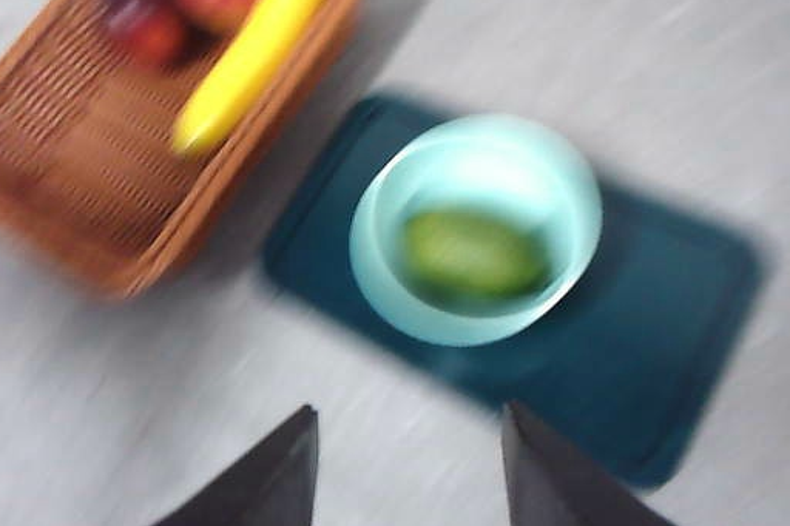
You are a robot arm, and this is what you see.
Should the operator aim the camera further right or left to frame the dark tray seen at (619, 366) in the middle?
[A] left
[B] right
B
If a hook dragged the wicker basket seen at (57, 147) horizontally until it reached the nearer side edge of the picture, would it move left or right?
[A] right
[B] left
B
If you guide a person sharing the camera's view toward the dark tray seen at (619, 366) by clock directions, with 12 straight ahead, is it closer to 3 o'clock or 9 o'clock?
[A] 3 o'clock
[B] 9 o'clock
A
